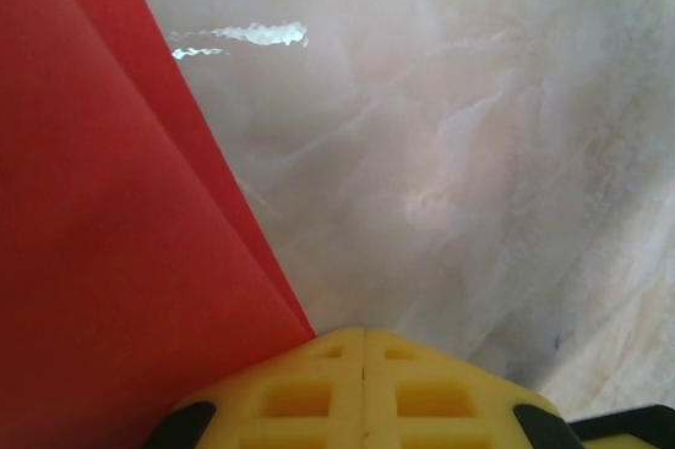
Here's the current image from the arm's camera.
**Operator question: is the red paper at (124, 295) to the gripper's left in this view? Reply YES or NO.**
YES

